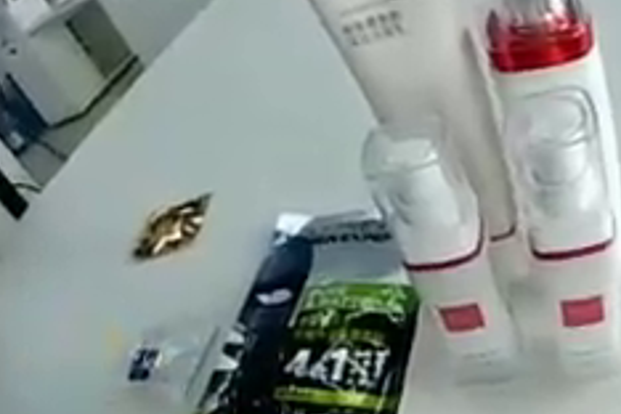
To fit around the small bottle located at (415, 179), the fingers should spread 2.8 cm.
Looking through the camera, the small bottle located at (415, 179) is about 16.0 cm away.
